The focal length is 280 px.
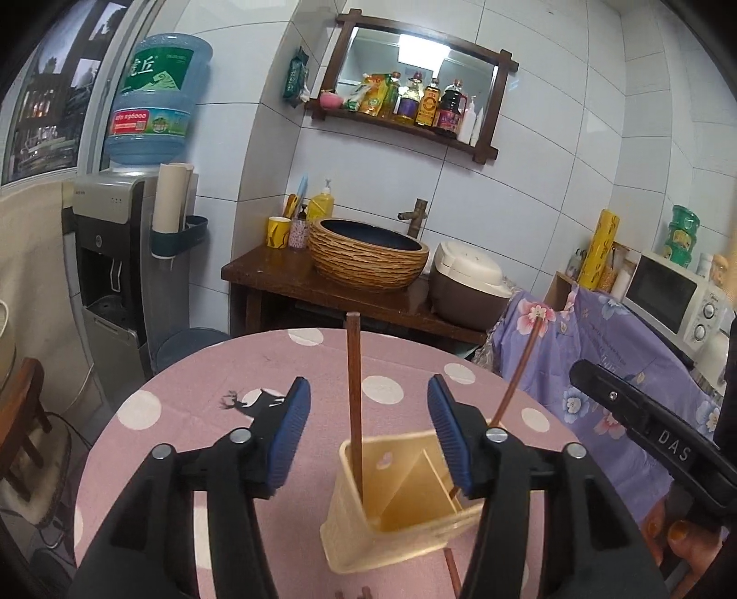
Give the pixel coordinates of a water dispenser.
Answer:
(119, 257)

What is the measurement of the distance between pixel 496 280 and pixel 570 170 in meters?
0.844

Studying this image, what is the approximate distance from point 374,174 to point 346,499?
1094mm

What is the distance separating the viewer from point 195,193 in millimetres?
691

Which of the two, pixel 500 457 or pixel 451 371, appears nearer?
pixel 500 457

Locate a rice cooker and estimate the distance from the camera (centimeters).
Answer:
(465, 280), 68.7 centimeters

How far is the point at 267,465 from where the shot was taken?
0.066 metres

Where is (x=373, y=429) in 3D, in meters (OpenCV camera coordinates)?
(0.006, 0.168, 0.371)

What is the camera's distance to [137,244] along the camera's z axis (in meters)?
0.509

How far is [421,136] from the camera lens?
0.923m

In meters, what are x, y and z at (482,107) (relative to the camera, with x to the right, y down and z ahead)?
(0.463, -0.831, 0.874)

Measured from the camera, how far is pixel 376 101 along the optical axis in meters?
0.828

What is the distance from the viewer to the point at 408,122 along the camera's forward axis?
0.861 metres

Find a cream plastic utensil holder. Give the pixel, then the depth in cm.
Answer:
[395,507], 21.4 cm

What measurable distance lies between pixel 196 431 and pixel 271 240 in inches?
31.91

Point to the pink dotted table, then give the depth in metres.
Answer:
(193, 405), 0.310 metres

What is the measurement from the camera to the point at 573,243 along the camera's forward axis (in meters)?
1.077

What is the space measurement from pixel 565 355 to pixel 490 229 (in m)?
0.606

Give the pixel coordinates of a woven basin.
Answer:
[368,253]

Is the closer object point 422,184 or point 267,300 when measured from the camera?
point 267,300

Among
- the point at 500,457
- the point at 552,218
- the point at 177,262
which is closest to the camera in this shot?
the point at 500,457

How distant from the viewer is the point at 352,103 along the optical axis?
823mm
